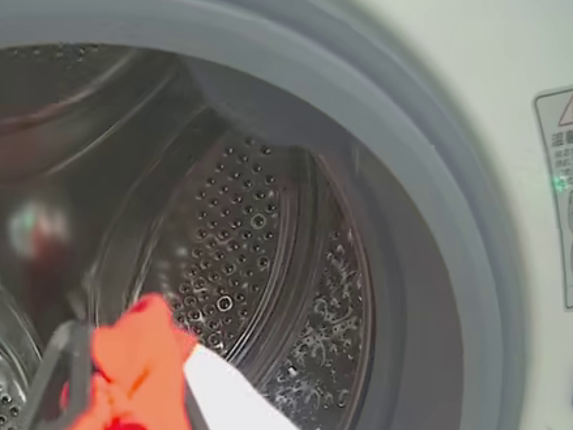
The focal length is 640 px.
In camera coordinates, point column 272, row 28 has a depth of 179 mm.
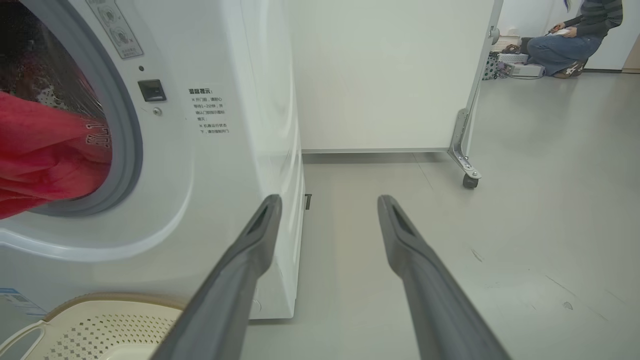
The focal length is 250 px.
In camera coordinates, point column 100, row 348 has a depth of 435 mm.
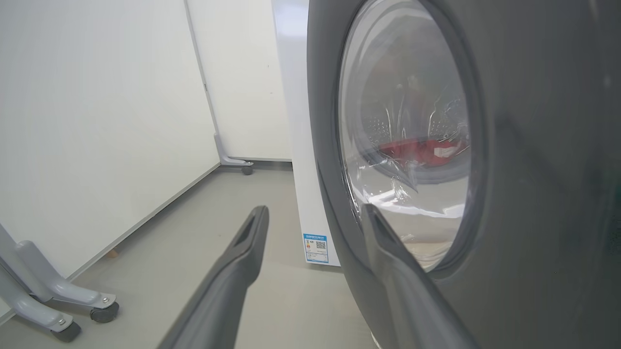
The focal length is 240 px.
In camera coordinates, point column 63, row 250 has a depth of 662 mm.
